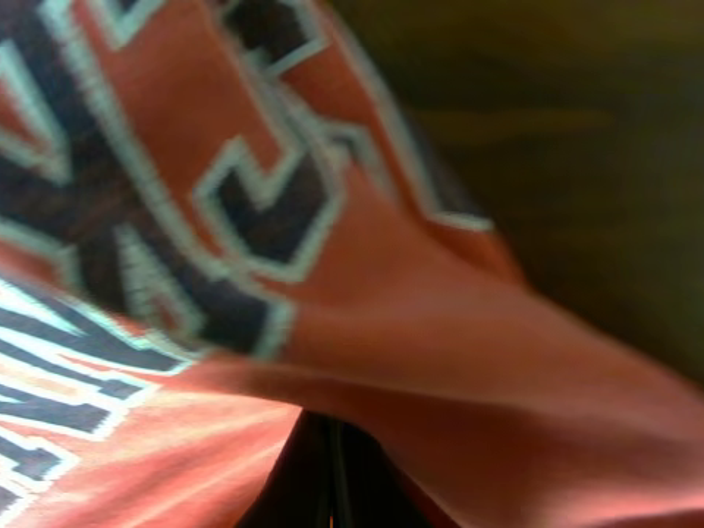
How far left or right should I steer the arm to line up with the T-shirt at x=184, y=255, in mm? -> left by 26 millimetres
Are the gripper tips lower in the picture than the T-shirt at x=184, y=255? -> yes
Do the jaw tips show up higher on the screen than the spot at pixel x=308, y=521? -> yes
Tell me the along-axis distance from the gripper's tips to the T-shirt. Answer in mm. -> about 7 millimetres
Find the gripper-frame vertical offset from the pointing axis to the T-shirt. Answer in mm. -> up by 36 millimetres
